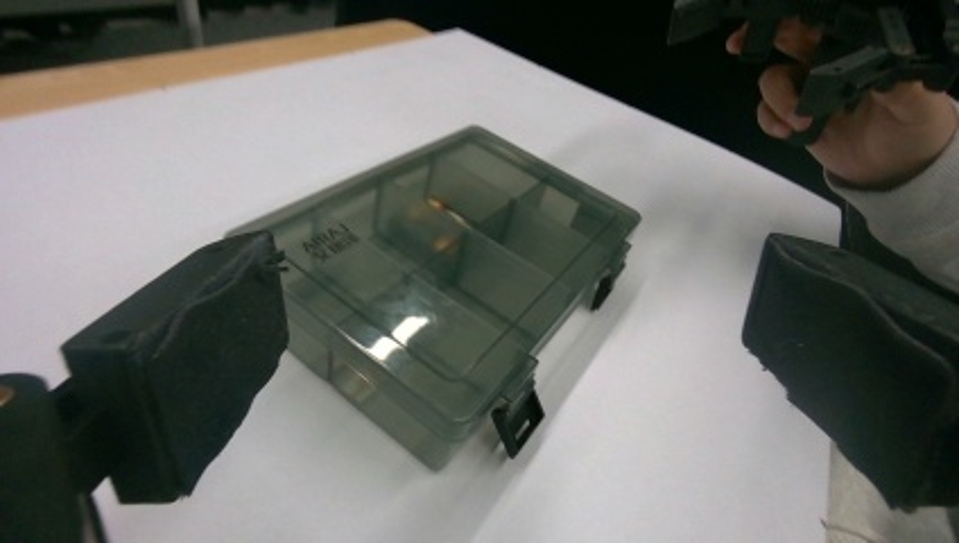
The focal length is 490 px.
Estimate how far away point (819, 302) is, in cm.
7.2
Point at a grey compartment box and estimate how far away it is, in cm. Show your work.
Position in the image: (451, 252)
Edge pixels: (291, 208), (541, 344)
Apparent size = √((541 − 291)² + (344 − 208)²) = 285 px
Physical size ≈ 13.6 cm
Distance = focal length × physical size / apparent size = 490 × 13.6 / 285 = 23.4 cm
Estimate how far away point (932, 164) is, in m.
0.295
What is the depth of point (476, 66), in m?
0.588
